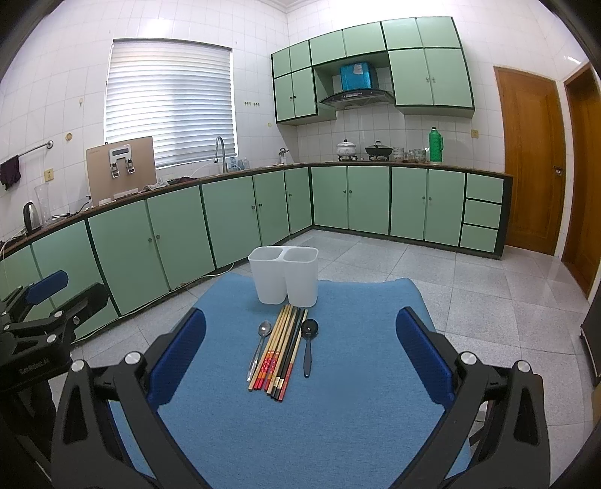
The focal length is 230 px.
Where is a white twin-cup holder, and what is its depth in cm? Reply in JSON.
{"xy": [282, 270], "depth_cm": 49.6}
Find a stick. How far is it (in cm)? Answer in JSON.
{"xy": [282, 311], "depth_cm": 50.3}
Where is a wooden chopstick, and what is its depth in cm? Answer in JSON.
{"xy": [295, 337], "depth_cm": 42.6}
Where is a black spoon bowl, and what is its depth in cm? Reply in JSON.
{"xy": [310, 326], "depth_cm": 43.7}
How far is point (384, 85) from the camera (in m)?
2.089
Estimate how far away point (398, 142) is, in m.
2.282
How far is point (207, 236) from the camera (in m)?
1.659
